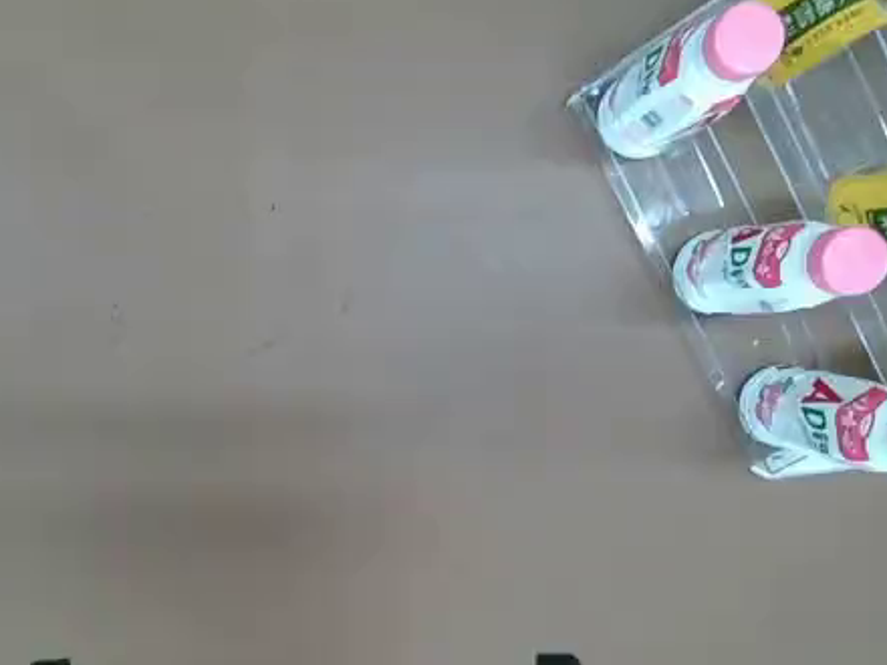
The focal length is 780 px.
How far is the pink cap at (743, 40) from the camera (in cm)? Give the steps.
Physical size ≈ 3.9 cm
Endpoints: (719, 16), (769, 66)
Size in the image = √((769 - 719)² + (66 - 16)²) = 71 px
Depth = focal length × physical size / size in the image = 780 × 3.9 / 71 = 42.8 cm
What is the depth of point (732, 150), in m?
0.622
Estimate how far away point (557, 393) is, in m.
0.651
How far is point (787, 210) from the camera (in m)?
0.625
